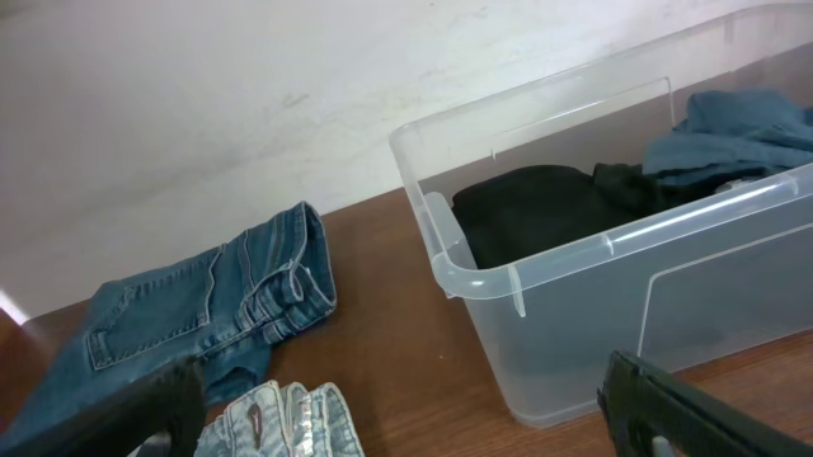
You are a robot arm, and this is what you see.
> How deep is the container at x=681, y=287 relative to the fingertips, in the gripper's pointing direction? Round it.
10 cm
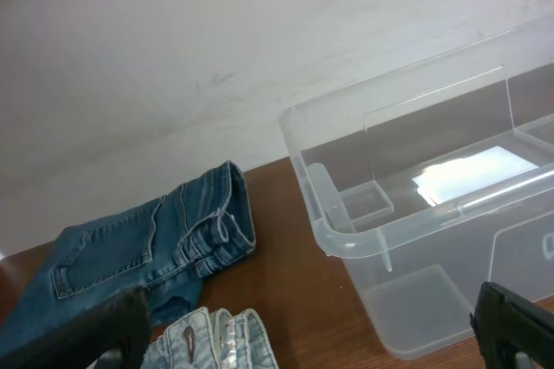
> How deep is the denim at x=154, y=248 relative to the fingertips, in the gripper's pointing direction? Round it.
26 cm
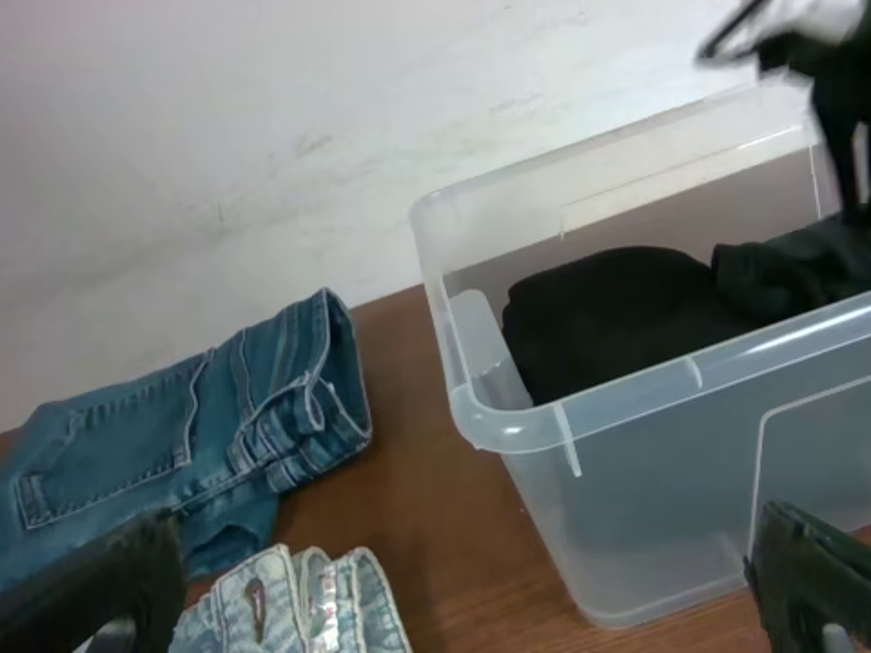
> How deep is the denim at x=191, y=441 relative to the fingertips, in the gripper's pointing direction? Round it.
26 cm
